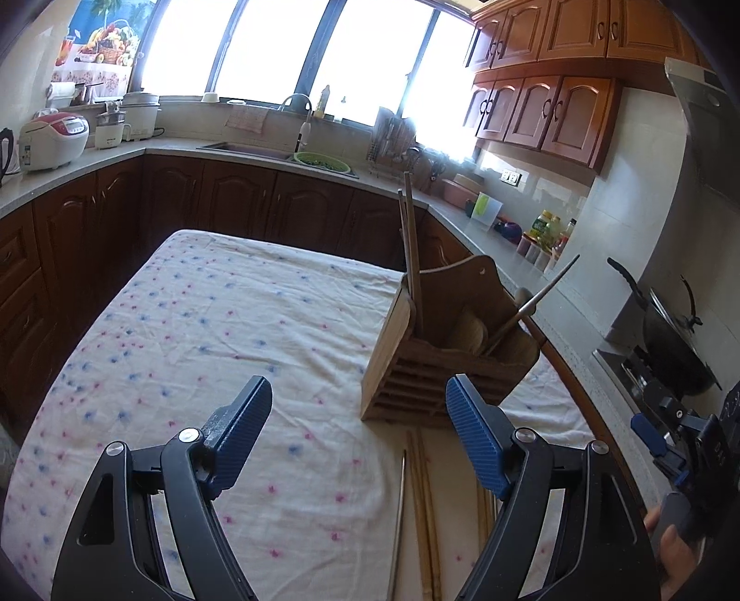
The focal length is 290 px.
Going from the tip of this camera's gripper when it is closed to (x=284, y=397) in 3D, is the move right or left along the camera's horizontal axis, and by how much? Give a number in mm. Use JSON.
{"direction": "left", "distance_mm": 74}

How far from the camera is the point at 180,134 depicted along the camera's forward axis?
53.14 inches

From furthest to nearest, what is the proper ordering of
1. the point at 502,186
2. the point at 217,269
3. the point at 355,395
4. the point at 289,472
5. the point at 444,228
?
the point at 502,186 → the point at 444,228 → the point at 217,269 → the point at 355,395 → the point at 289,472

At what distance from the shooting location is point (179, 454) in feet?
0.199

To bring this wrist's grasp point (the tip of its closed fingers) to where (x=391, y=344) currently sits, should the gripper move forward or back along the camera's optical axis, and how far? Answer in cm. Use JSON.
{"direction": "forward", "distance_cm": 12.1}

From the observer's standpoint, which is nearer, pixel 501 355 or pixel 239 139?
pixel 501 355

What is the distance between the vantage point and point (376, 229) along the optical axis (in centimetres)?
134.0

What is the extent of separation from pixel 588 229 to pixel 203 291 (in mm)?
1103

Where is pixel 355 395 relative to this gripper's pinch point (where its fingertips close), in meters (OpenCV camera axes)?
(0.000, 0.068, 0.180)

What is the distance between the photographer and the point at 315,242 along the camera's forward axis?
135.0 centimetres

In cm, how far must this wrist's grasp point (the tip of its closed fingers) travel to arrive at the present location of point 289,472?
14.9

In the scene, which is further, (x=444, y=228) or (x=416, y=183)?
(x=416, y=183)

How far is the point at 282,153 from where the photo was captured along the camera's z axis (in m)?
1.425

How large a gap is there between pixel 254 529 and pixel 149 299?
31.4 centimetres

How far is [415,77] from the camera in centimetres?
148.6

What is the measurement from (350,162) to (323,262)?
1.340 metres

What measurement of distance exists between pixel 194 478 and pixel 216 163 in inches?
53.11

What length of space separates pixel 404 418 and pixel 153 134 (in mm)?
1978

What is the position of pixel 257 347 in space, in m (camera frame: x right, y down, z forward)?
(-0.116, 0.052, 0.320)

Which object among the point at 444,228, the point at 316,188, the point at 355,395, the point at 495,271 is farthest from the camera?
the point at 316,188

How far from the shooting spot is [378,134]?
140.5 centimetres

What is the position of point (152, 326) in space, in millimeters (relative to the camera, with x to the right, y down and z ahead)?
(-248, 28, 284)

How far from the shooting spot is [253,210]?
121.8 centimetres

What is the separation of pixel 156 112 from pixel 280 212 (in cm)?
112.7

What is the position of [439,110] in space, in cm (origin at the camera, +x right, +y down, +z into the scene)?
(59.1, -136.6, 162.7)

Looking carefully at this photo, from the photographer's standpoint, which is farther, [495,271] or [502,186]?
[502,186]

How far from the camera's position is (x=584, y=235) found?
736 millimetres
